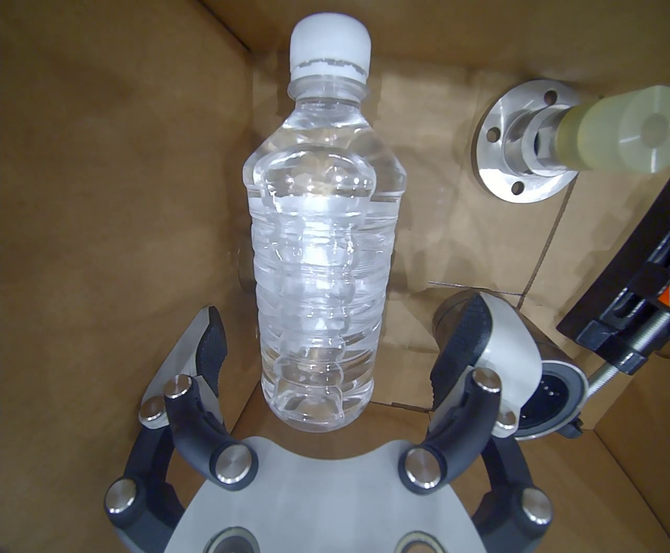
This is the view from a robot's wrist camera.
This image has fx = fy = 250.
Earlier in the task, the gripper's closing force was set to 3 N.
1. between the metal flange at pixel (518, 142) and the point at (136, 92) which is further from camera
metal flange at pixel (518, 142)
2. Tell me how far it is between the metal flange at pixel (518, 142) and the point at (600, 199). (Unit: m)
0.072
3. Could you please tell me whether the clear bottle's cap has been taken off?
No, the cap is still on the bottle.
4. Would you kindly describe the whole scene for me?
A two-fingered gripper is reaching into a cardboard box. Inside are a clear plastic bottle with a white cap, a round metal flange with a pale yellow cylindrical part by it, and a dark cylindrical object. A black tool-like item with a threaded metal rod is at the right edge.
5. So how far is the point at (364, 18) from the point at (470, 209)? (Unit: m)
0.107
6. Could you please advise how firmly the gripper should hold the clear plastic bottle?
Gently, to avoid crushing it
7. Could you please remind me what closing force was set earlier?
3 N
